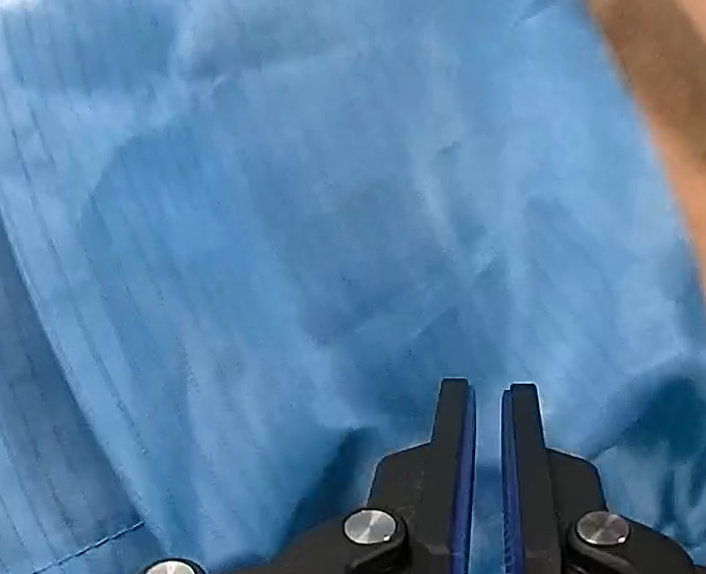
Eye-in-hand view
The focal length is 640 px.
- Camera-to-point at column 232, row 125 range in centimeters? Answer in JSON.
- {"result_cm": 16.2}
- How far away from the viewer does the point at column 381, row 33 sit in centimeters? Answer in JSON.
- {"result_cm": 18.5}
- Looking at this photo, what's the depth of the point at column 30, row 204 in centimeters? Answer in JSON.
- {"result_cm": 13.6}
